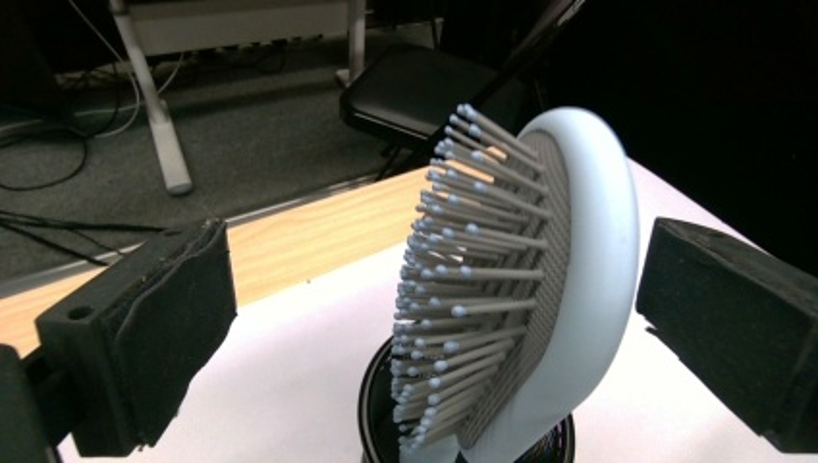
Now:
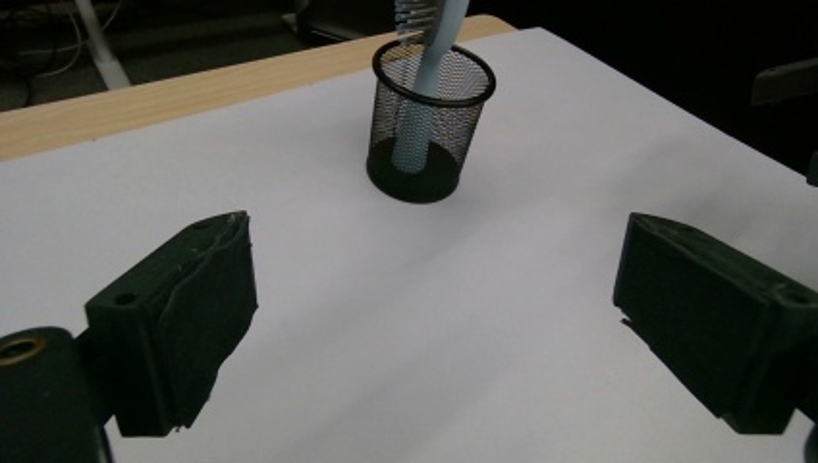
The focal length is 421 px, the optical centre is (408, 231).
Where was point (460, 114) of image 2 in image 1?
out of view
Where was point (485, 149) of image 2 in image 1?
hidden
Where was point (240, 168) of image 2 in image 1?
out of view
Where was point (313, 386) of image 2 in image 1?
out of view
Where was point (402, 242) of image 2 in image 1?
out of view
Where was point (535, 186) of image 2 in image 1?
out of view
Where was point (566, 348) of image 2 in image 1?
out of view
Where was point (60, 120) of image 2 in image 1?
out of view
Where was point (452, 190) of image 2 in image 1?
out of view
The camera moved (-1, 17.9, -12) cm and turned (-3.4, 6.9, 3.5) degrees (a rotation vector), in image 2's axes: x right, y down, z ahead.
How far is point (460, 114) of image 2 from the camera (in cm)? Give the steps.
In image 1: out of view, so can't triangulate
Depth ≈ 28.6 cm
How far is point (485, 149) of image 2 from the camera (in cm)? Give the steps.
In image 1: hidden, so can't triangulate
Depth ≈ 41.1 cm
